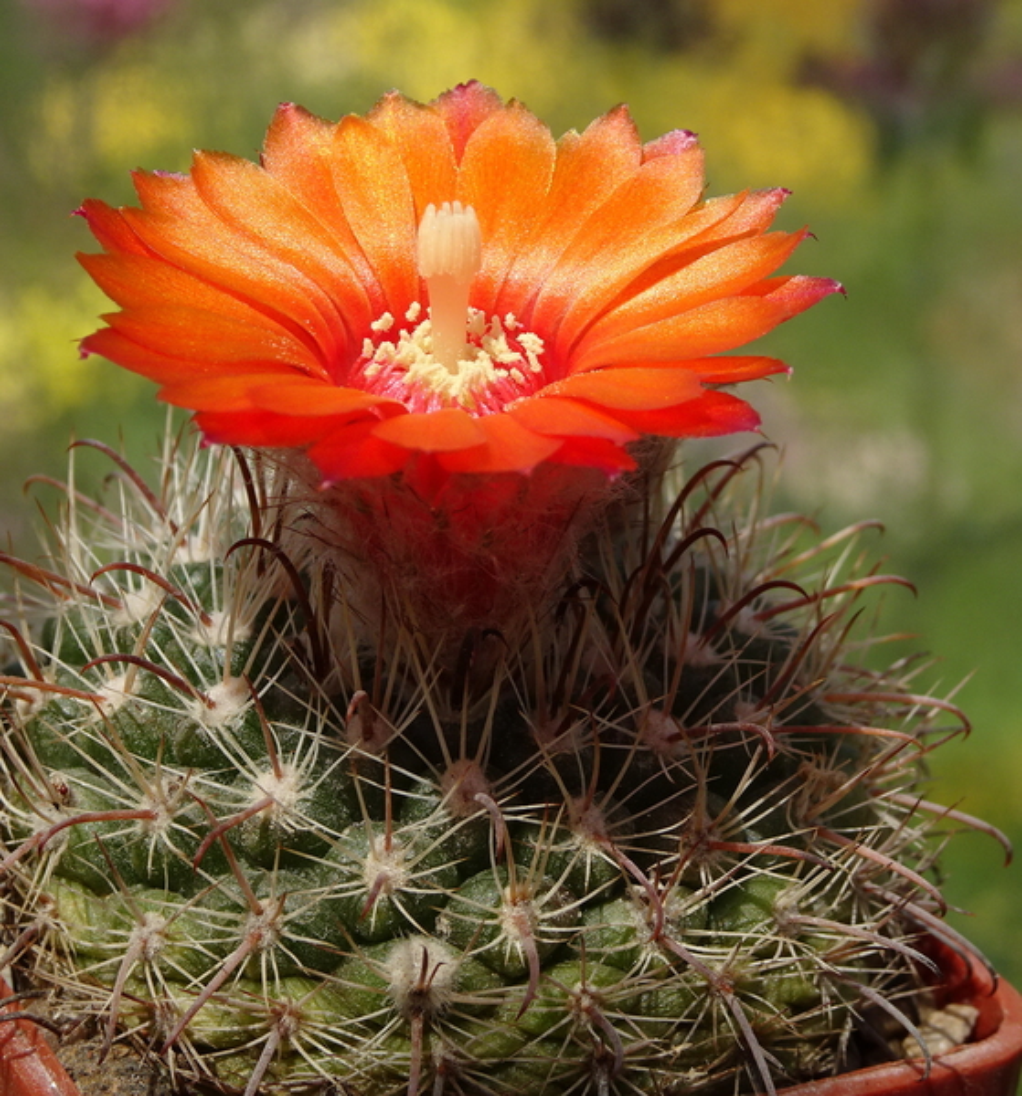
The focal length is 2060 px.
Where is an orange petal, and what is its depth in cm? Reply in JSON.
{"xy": [708, 326], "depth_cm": 12.7}
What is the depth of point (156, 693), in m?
0.135
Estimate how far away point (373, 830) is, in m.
0.129
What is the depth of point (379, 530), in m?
0.128
